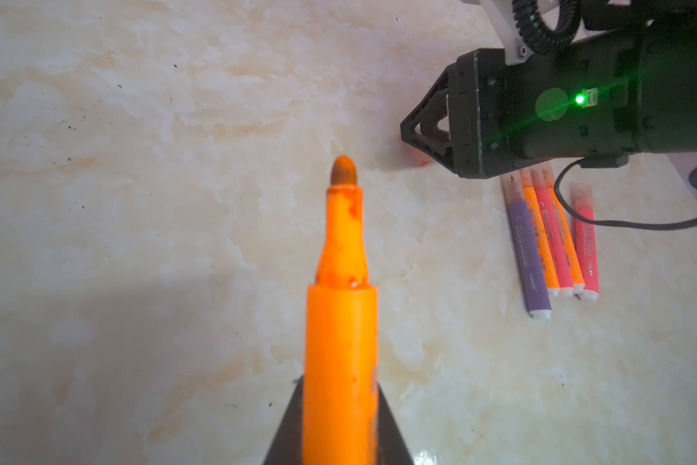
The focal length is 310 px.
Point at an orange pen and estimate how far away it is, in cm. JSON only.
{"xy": [339, 429], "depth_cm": 6.1}
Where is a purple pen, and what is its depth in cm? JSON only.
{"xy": [537, 302], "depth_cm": 25.3}
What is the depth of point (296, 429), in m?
0.072
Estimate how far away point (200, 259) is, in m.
0.178
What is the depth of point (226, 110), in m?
0.222
